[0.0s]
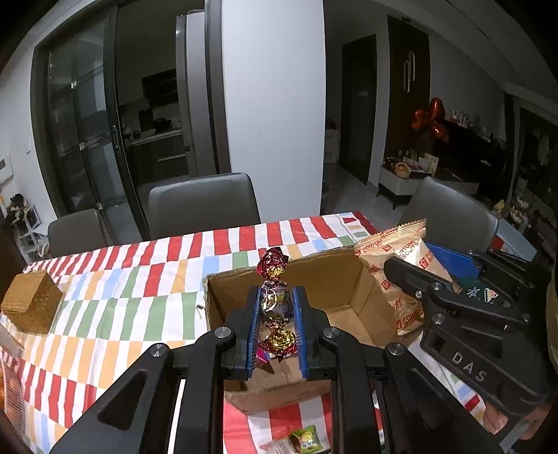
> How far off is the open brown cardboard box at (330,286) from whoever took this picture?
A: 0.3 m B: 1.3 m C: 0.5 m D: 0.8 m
A
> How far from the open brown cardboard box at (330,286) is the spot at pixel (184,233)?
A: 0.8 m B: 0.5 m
B
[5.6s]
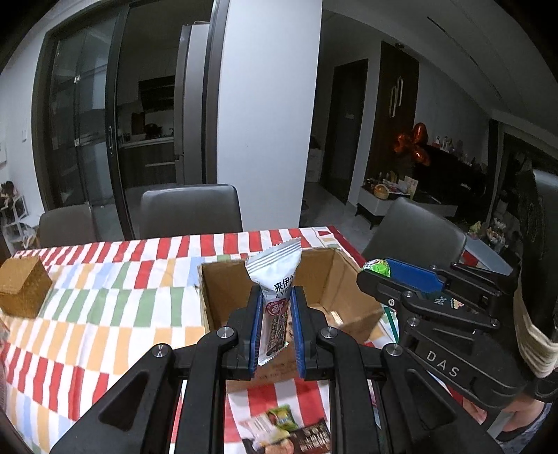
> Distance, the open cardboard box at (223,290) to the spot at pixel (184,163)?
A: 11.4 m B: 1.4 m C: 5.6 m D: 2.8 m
B
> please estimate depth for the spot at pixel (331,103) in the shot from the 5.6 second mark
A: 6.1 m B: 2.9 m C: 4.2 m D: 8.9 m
B
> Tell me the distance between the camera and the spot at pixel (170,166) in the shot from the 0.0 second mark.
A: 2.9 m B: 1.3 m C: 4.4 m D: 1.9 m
A
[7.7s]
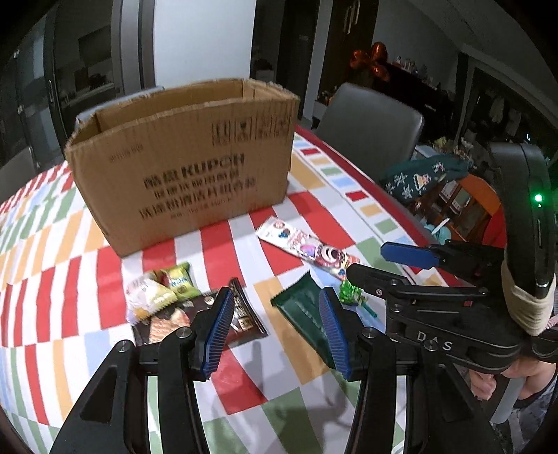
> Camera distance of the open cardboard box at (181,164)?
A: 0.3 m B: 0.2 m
B
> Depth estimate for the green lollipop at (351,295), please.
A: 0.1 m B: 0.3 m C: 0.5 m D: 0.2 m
D
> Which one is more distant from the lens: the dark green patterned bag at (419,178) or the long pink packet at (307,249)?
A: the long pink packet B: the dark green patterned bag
B
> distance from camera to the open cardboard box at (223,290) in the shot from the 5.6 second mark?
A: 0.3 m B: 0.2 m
A
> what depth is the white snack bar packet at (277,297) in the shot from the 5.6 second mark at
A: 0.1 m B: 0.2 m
A
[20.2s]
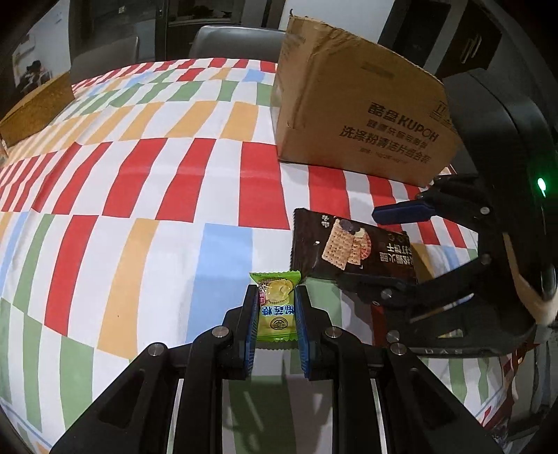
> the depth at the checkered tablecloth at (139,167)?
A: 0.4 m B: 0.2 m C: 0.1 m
B
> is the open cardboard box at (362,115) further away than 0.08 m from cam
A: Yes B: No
A
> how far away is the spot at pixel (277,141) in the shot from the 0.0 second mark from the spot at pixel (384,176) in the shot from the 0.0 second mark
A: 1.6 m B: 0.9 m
A
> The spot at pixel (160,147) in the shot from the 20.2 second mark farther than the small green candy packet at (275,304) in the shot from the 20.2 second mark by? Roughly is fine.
0.1 m
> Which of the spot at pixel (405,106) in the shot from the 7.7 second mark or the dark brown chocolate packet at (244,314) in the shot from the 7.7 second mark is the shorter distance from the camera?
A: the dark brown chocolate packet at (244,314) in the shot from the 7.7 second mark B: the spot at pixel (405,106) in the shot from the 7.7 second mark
A
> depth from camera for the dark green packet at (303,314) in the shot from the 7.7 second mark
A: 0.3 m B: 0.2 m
B
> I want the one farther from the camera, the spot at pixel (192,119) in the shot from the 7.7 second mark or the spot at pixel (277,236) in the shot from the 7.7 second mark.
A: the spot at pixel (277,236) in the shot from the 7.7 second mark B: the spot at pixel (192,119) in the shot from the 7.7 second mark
A
